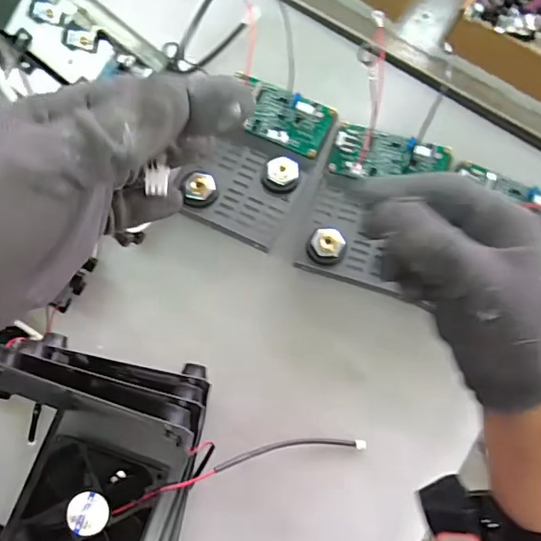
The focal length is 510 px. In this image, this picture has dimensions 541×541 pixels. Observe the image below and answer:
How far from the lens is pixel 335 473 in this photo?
0.50 m

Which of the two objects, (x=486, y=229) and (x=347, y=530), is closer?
(x=486, y=229)

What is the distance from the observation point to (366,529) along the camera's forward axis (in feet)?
1.60

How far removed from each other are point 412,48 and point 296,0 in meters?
0.13

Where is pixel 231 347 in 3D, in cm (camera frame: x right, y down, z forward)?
(-4.1, 7.9, 51.0)

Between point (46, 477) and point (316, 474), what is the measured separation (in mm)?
254

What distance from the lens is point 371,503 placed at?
0.49 m

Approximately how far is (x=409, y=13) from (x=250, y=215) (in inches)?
11.72

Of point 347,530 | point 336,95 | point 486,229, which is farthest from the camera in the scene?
point 336,95

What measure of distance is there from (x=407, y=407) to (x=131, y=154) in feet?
1.39

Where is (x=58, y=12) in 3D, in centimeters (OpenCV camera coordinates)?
(-16.2, -19.3, 38.7)

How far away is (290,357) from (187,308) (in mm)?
114

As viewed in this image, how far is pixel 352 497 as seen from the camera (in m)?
0.49

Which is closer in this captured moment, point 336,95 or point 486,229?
point 486,229

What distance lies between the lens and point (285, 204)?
498 mm

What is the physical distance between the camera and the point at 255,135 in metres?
0.51

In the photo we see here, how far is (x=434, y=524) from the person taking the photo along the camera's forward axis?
1.012ft

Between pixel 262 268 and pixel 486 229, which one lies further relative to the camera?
pixel 262 268

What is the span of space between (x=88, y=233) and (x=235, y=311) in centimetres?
29.9

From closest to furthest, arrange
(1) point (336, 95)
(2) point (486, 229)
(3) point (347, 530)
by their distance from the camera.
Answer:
(2) point (486, 229) → (3) point (347, 530) → (1) point (336, 95)

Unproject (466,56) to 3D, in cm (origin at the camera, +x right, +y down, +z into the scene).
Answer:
(19.5, -21.4, 54.8)

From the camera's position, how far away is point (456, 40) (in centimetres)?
54.5

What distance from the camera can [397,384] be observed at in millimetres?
514
